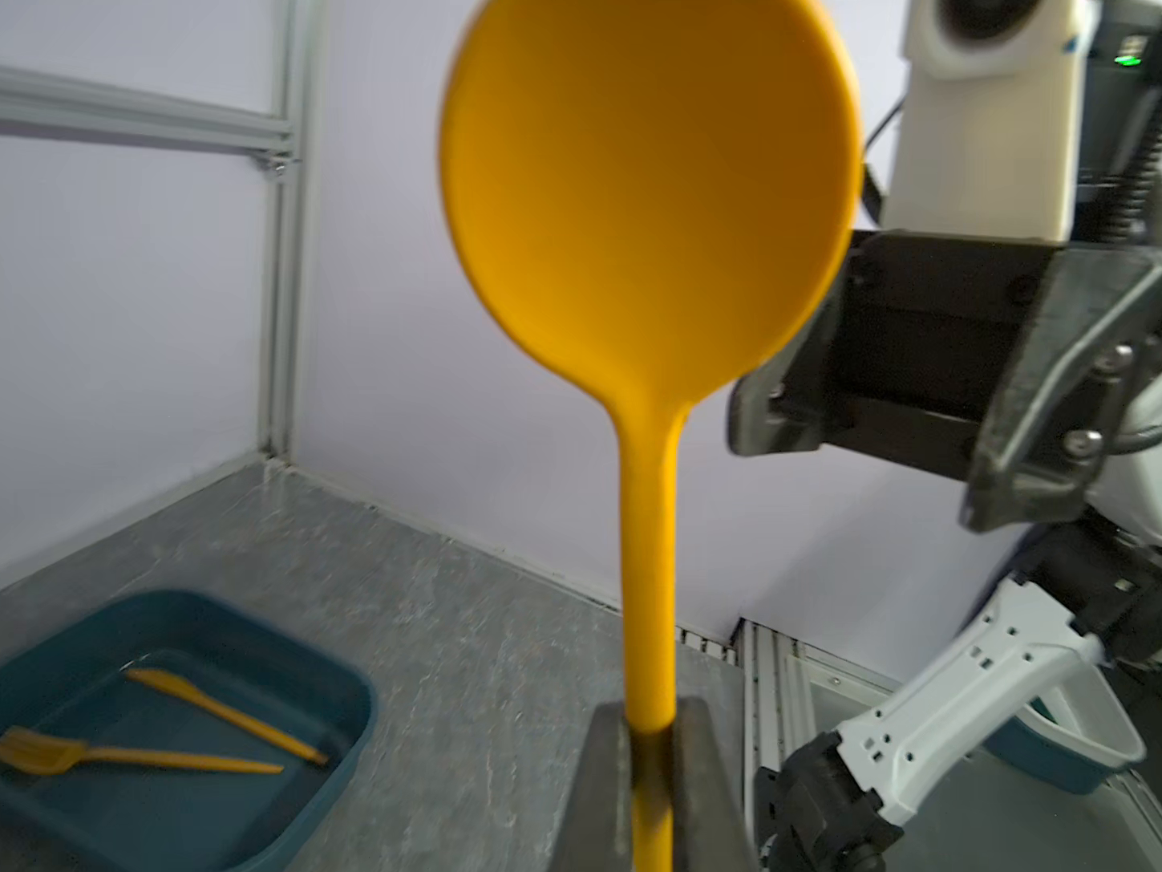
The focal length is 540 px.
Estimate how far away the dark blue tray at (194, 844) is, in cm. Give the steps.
Physical size ≈ 25.2 cm
Edge pixels: (24, 651), (319, 824)
Size in pixels = √((319 − 24)² + (824 − 651)²) = 342 px
Distance from the camera = focal length × physical size / size in pixels = 540 × 25.2 / 342 = 39.8 cm
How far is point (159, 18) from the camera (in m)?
0.499
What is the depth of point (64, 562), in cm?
52.7
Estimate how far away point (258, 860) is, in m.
0.331
